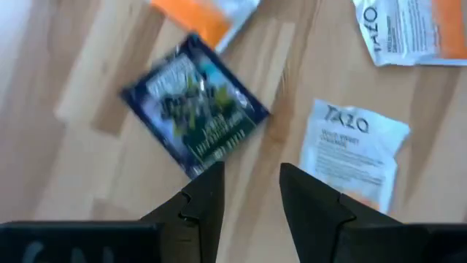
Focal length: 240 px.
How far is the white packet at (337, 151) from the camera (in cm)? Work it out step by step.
Physical size ≈ 6.5 cm
Edges: (303, 142), (397, 167)
Size in pixels = √((397 − 303)² + (167 − 142)²) = 97 px
Depth = focal length × physical size / size in pixels = 240 × 6.5 / 97 = 16.1 cm
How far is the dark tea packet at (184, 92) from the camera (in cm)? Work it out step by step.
Physical size ≈ 7.3 cm
Edges: (159, 62), (232, 148)
Size in pixels = √((232 − 159)² + (148 − 62)²) = 113 px
Depth = focal length × physical size / size in pixels = 240 × 7.3 / 113 = 15.5 cm
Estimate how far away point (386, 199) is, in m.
0.152
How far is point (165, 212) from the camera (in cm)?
6.1
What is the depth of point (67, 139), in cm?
14.6
